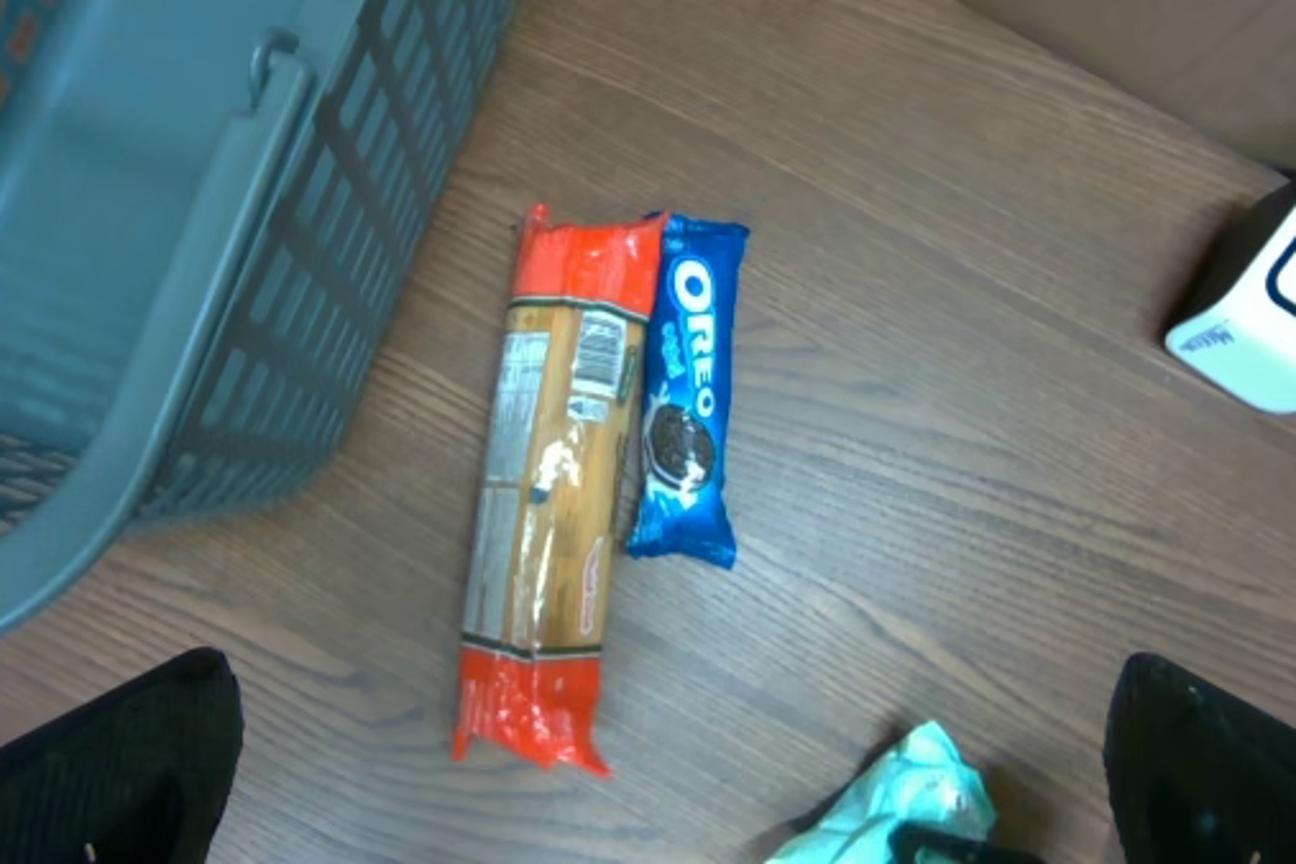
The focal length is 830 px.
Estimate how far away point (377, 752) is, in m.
0.443
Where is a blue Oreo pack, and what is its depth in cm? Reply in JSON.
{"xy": [686, 527], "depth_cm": 44.1}
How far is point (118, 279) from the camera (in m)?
0.454
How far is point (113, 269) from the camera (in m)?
0.455
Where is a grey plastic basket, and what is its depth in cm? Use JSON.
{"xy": [134, 228], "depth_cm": 46.0}
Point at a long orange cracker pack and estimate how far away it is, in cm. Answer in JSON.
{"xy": [589, 267], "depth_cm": 44.3}
